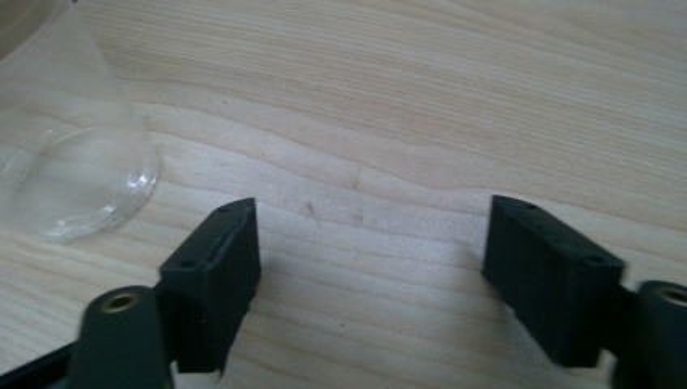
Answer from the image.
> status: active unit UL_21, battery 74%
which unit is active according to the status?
the active unit is UL_21.
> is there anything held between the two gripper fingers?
no, there's nothing between the gripper fingers.
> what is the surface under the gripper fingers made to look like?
the gripper fingers are over a surface with a light wood grain look.
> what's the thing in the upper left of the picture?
it's a clear plastic cup.
> From the camera's point of view, is the cup at <65, 162> more than 20 centimeters away? Return JSON.
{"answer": false}
